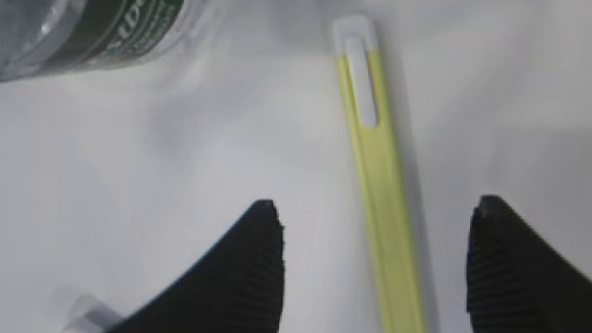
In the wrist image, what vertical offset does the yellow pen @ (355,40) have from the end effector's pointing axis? Up 0.5 in
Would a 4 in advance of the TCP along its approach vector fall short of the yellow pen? No
